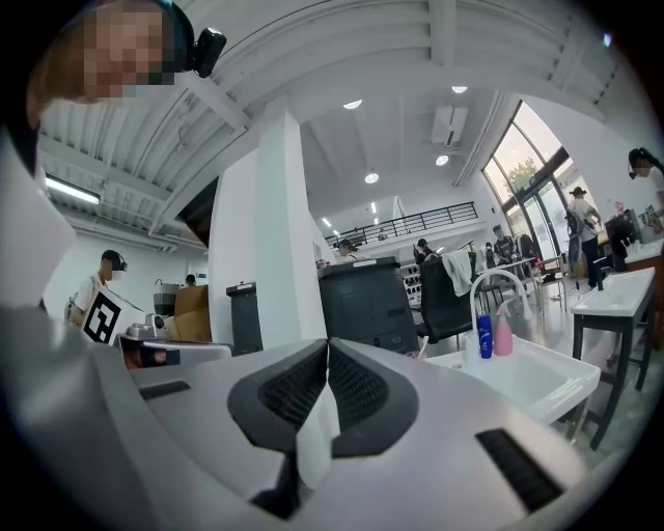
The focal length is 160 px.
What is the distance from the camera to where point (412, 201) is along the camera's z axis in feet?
20.100

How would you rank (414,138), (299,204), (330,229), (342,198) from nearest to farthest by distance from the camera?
(299,204) → (414,138) → (342,198) → (330,229)

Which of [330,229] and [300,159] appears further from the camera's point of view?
[330,229]

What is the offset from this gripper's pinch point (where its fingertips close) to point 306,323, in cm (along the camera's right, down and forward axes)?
(-10.1, 19.9, 49.9)

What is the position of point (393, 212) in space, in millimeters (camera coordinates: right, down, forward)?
(2777, -2250, 6756)

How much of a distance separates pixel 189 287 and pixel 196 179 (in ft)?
4.337

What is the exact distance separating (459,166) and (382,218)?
4.018 metres

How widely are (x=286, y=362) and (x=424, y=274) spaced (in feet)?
3.709

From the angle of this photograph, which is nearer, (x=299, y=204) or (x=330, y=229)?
(x=299, y=204)

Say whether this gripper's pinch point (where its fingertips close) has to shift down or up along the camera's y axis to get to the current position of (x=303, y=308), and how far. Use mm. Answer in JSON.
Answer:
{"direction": "down", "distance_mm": 139}

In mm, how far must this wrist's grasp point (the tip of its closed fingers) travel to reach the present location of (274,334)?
595

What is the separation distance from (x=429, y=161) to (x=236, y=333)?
725.5cm

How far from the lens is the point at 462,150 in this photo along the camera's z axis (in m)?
3.992

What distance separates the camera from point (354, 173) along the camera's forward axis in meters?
5.561

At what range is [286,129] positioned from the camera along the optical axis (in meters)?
0.841

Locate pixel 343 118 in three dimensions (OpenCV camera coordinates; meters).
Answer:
(0.305, -4.067, 3.553)

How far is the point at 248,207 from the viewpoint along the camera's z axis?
1.475m

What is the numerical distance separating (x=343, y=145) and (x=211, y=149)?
4499 millimetres

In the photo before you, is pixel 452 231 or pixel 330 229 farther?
pixel 330 229

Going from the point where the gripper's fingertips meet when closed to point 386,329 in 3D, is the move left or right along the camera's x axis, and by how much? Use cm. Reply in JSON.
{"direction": "right", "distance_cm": 30.2}

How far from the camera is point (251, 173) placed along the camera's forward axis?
1.537 m

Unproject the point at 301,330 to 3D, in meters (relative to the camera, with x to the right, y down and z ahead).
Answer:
(-0.120, 0.263, 0.557)

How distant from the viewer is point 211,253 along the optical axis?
1206mm

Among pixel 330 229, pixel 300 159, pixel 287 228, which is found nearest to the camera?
pixel 287 228

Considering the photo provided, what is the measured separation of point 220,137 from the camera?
1141 mm

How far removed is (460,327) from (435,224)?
6159 millimetres

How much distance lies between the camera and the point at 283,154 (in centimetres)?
76.4
